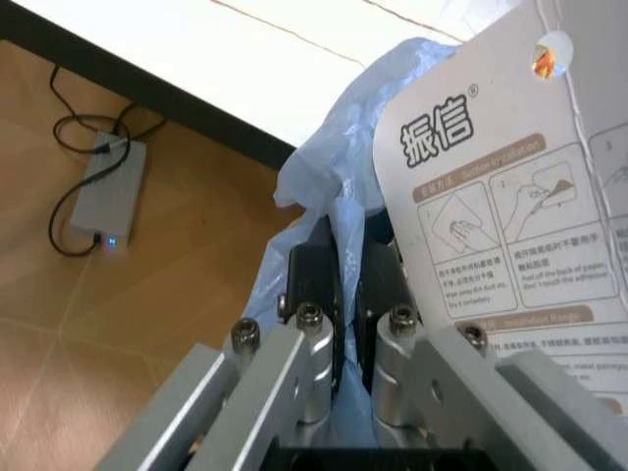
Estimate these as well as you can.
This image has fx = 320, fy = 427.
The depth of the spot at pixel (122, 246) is 89.9 centimetres.
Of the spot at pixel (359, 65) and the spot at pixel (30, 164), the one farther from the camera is the spot at pixel (30, 164).
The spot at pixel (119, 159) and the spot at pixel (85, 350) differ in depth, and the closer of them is the spot at pixel (85, 350).
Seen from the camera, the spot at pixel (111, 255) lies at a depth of 87.9 centimetres.
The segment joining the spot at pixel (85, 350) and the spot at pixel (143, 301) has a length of 15.5 centimetres.
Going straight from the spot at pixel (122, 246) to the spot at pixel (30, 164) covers 29.6 centimetres.
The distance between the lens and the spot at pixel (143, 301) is 87.4 centimetres.
